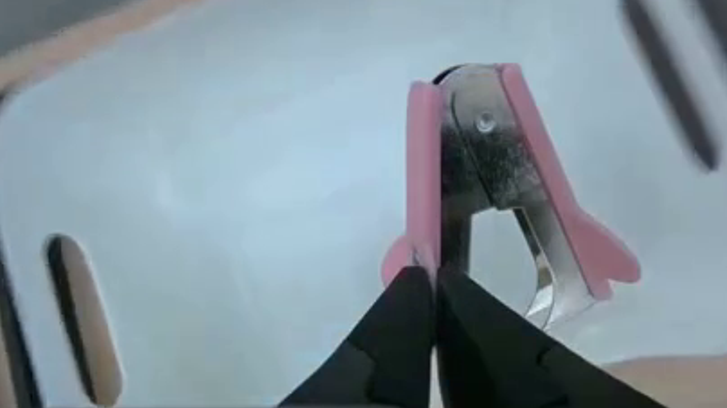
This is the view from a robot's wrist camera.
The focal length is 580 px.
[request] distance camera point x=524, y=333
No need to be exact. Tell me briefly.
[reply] Point x=524, y=333 sits about 77 millimeters away.
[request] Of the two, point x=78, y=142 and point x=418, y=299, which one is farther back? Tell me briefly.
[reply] Point x=78, y=142 is deeper.
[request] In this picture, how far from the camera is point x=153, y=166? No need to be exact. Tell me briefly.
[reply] Around 208 millimeters.
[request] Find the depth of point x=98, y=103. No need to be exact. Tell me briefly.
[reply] It's about 185 millimeters away.
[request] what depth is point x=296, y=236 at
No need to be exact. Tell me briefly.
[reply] It's about 200 millimeters away.
